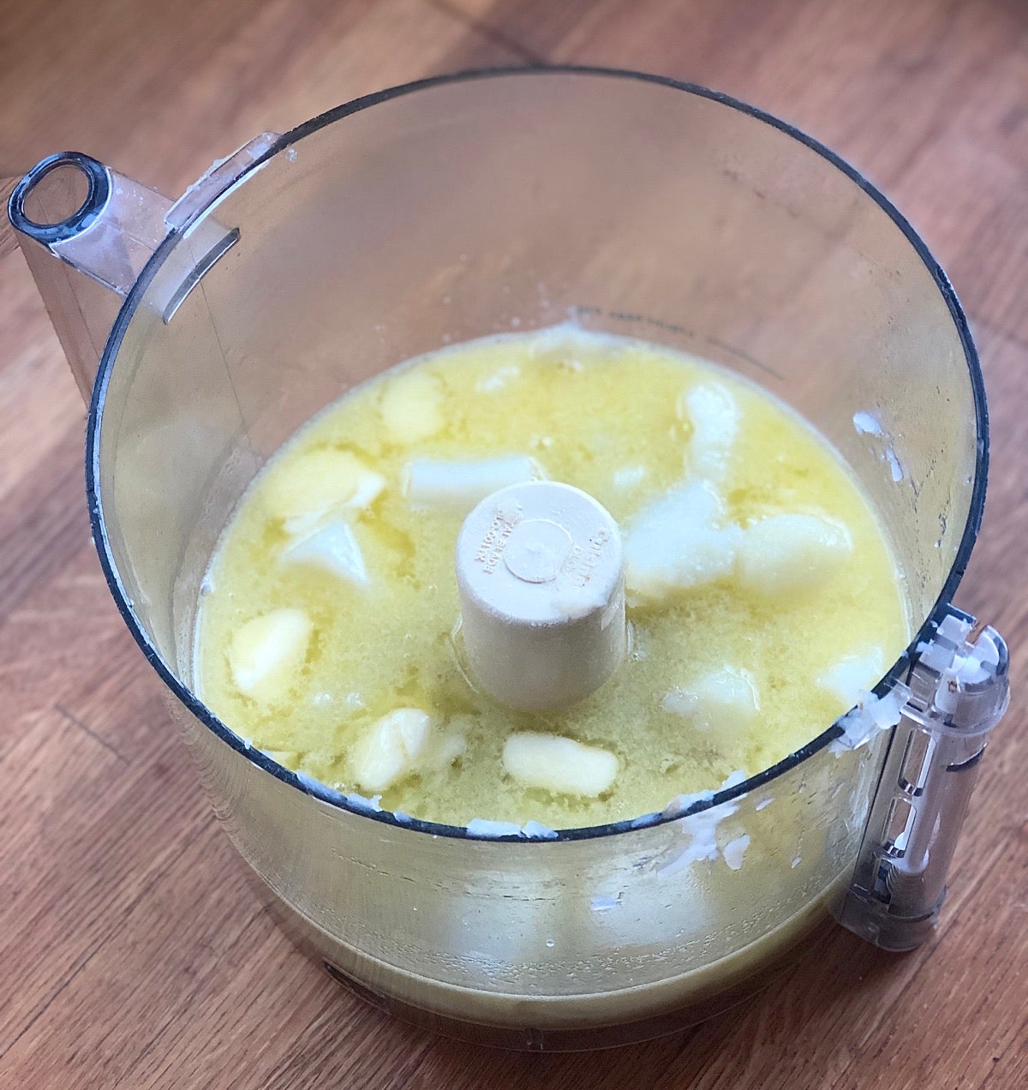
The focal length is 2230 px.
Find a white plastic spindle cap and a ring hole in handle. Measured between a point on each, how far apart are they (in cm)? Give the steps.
White plastic spindle cap: at (540, 594), depth ≈ 50.3 cm
Ring hole in handle: at (60, 196), depth ≈ 51.6 cm
Difference in the image plane ≈ 14.4 cm
Depth difference = 51.6 - 50.3 = 1.3 cm
Total distance = √(difference in the image plane² + depth difference²) = √(14.4² + 1.3²) = 14.5 cm
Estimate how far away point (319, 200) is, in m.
0.58
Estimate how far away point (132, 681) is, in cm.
59.2
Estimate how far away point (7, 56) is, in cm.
70.4
